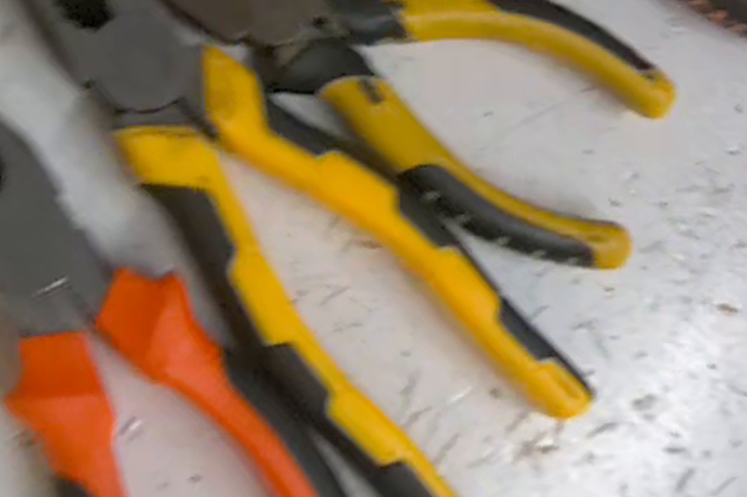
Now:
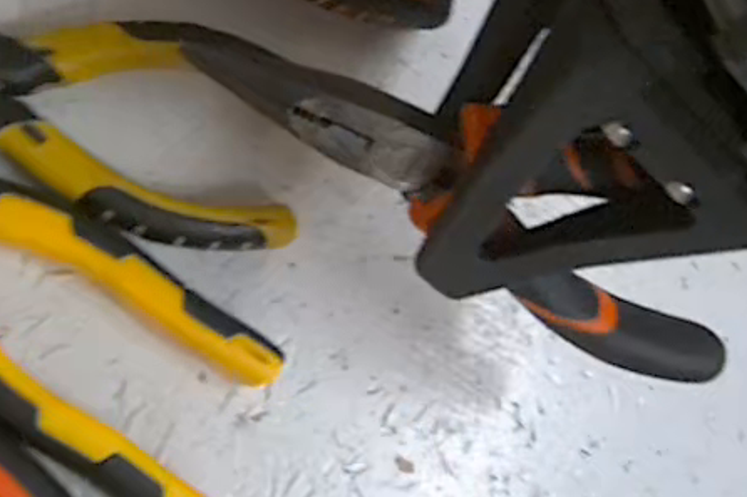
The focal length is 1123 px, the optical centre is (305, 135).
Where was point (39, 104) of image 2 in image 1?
[377, 59]
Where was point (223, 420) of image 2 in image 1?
[509, 444]
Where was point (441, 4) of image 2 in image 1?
out of view
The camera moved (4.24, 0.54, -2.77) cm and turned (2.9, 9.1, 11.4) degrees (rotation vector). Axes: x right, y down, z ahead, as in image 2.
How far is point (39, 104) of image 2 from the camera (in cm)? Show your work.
In image 1: (377, 59)
Lens distortion: small
With the camera's turn undone = (377, 59) rotated by (-2.9, -9.1, -11.4) degrees = (189, 121)
Shift in x = 189 - 39 = 150 px
Pixels from centre = 189 - 305 = -116 px
Depth = (focal length * move right - pixels from centre * move ahead) / shift = (1123 * 4.24 - (-116) * (-2.77)) / 150 = (4761.52 - 321.32) / 150 = 4440.2 / 150 = 29.6 cm
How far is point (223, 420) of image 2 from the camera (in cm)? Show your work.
In image 1: (509, 444)
Lens distortion: small, but non-square pixels can throw off triangulation
Depth ≈ 29.9 cm
